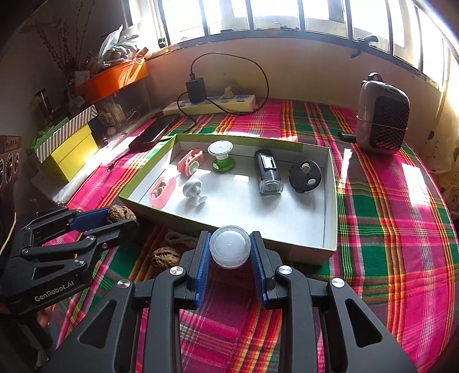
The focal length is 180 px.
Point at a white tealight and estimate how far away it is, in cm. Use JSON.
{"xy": [230, 244], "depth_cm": 11.1}
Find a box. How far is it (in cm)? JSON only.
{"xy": [298, 225], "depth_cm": 17.3}
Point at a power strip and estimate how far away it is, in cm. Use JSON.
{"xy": [241, 102], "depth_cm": 38.3}
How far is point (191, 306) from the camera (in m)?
0.07
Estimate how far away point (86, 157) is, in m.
0.37
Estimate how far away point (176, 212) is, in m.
0.21
